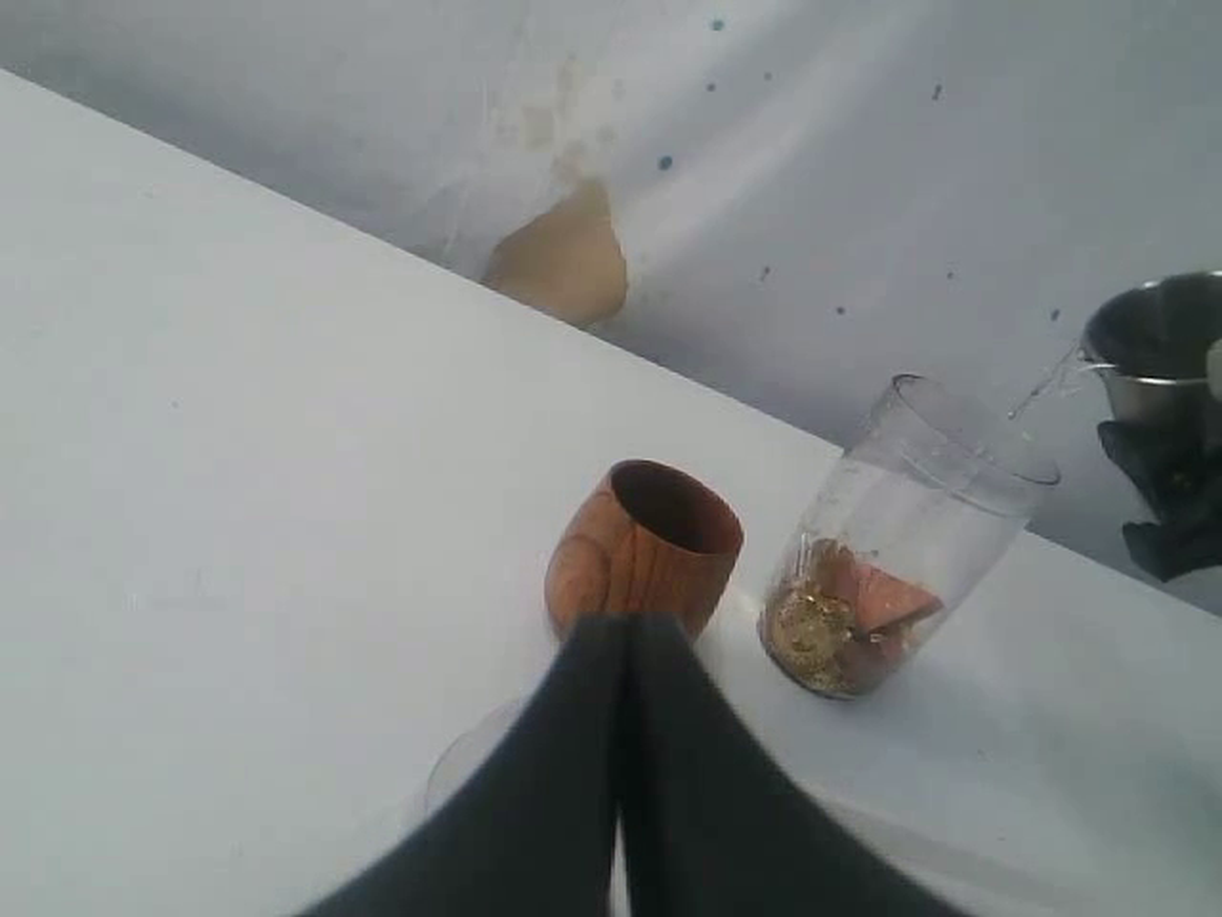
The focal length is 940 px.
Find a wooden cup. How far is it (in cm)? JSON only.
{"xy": [648, 545], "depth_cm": 36.7}
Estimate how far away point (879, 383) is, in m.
0.794
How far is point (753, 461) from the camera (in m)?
0.680
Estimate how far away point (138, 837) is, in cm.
26.5
